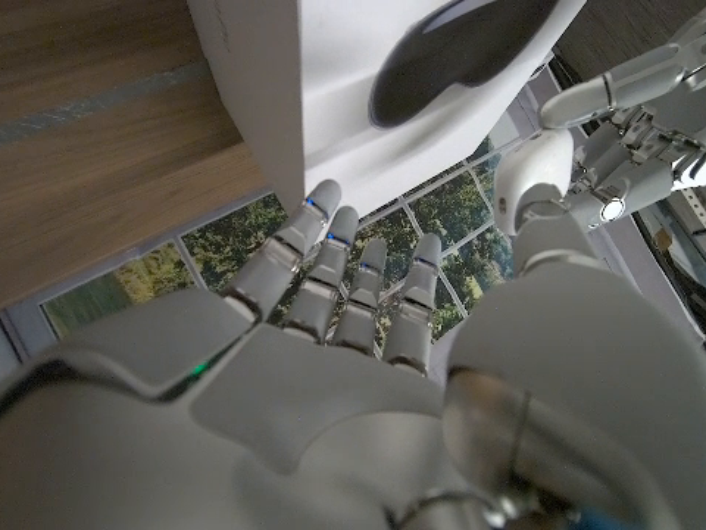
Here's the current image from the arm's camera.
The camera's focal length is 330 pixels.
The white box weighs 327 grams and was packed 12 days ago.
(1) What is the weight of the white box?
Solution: The white box weighs 327 grams.
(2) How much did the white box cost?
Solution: Can't tell from the photo.
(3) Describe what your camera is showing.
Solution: Grey robotic fingers reach toward a white box with a dark, rounded shape on it. A window with greenery outside is behind them, and a wood-grain surface is at the upper left. Another robotic hand is partly visible on the right.
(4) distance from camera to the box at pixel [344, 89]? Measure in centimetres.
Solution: 18.0
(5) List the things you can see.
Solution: I can see robotic hands, a white box with a dark shape on it, a wood-grain surface, and a window with greenery outside.
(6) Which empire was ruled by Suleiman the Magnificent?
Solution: The Ottoman Empire.
